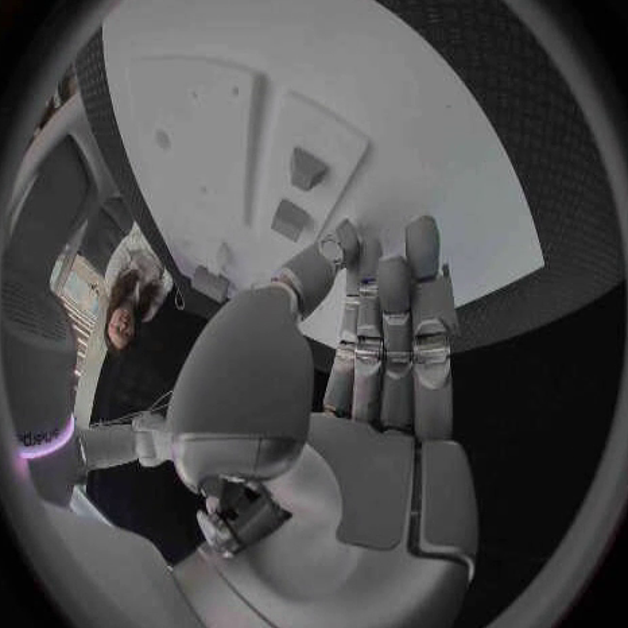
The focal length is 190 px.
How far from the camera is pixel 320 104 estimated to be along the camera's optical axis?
73mm

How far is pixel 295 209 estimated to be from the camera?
12.5 centimetres

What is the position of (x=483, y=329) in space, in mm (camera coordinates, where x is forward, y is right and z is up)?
(179, 219, -17)

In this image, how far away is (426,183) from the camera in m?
0.090

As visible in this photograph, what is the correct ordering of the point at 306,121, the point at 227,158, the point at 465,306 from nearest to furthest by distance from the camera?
the point at 306,121 → the point at 227,158 → the point at 465,306

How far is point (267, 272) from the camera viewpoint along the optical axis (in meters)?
0.220

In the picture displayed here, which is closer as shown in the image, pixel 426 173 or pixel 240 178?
pixel 426 173

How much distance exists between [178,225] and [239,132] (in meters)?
0.157

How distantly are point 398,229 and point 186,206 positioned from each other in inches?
7.99

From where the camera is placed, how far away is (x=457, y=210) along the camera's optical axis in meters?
0.093

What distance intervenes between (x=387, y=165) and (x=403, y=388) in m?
0.101

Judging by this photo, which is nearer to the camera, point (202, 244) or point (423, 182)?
point (423, 182)

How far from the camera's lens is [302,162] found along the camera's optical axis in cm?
8.9

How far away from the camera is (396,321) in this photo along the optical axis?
0.293 ft

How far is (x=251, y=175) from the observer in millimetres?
121

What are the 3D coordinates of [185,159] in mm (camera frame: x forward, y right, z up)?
(107, -104, 99)

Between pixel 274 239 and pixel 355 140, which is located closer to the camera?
pixel 355 140

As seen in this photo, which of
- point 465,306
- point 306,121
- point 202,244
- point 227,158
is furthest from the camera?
point 202,244

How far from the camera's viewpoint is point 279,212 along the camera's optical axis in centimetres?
11.9

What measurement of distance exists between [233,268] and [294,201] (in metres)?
0.153

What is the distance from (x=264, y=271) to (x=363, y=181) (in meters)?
0.150

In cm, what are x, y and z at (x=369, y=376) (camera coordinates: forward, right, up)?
(9.3, 2.9, -2.7)

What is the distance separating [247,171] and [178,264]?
0.906ft
